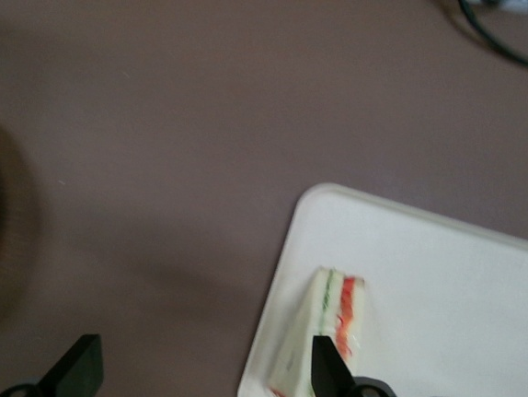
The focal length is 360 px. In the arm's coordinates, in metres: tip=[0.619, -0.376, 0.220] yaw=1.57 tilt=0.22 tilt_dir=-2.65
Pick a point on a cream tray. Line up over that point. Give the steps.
Cream tray: pixel (436, 295)
Spot straight below the gripper: (245, 279)
Offset right in the image: about 0.195 m
Offset up in the image: about -0.017 m
Image right, in the arm's axes = (cos(yaw), sin(yaw)) = (cos(1.57), sin(1.57)) = (0.001, 1.000)
Image up, in the arm's axes = (-sin(yaw), cos(yaw)) = (-1.000, 0.001)
Move = offset right * image right + offset up * image up = 0.195 * (0.001, 1.000) + (-0.017) * (-1.000, 0.001) = (0.017, 0.195) m
Target = tip + move = (0.619, -0.376) + (0.017, 0.195) = (0.636, -0.181) m
Distance to move = sqrt(0.017^2 + 0.195^2) = 0.196 m
Lined up before moving (within 0.02 m)? 0.196 >= 0.02, so no
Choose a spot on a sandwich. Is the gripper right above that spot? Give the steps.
Sandwich: pixel (330, 326)
Spot straight below the gripper: (245, 279)
Offset right in the image: about 0.082 m
Offset up in the image: about -0.038 m
Image right, in the arm's axes = (cos(yaw), sin(yaw)) = (cos(1.57), sin(1.57)) = (0.001, 1.000)
Image up, in the arm's axes = (-sin(yaw), cos(yaw)) = (-1.000, 0.001)
Move = offset right * image right + offset up * image up = 0.082 * (0.001, 1.000) + (-0.038) * (-1.000, 0.001) = (0.038, 0.082) m
Target = tip + move = (0.619, -0.376) + (0.038, 0.082) = (0.657, -0.294) m
Distance to move = sqrt(0.038^2 + 0.082^2) = 0.090 m
Lined up (within 0.02 m)? 0.090 >= 0.02, so no
